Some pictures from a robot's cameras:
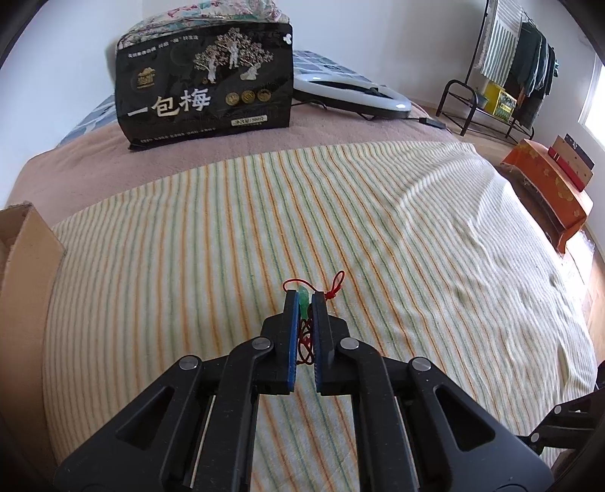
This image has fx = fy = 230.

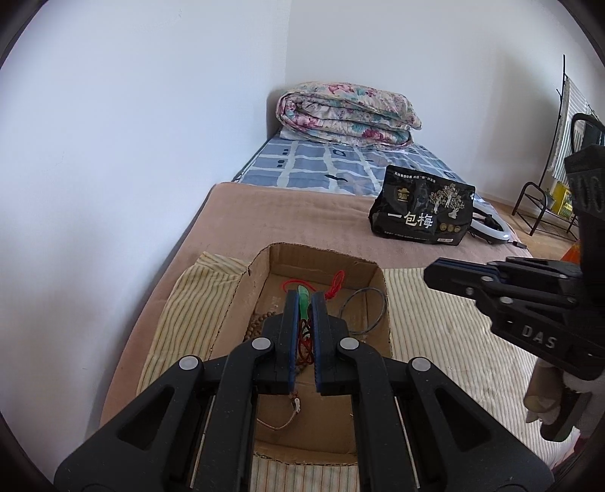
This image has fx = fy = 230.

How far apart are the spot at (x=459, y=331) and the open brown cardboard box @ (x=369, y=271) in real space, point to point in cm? ~18.9 centimetres
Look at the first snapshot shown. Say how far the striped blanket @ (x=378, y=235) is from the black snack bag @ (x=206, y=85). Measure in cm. ~26.1 centimetres
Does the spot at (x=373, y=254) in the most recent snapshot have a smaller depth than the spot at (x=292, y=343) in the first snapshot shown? no
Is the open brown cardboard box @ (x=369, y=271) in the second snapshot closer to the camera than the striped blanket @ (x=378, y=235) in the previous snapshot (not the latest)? no
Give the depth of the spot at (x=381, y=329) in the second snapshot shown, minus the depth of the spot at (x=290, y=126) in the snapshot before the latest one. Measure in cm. -4.5 centimetres
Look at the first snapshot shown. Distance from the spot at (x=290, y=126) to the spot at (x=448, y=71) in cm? ~213.3 centimetres
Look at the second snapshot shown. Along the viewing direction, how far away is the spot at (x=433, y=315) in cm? ~31.7 centimetres
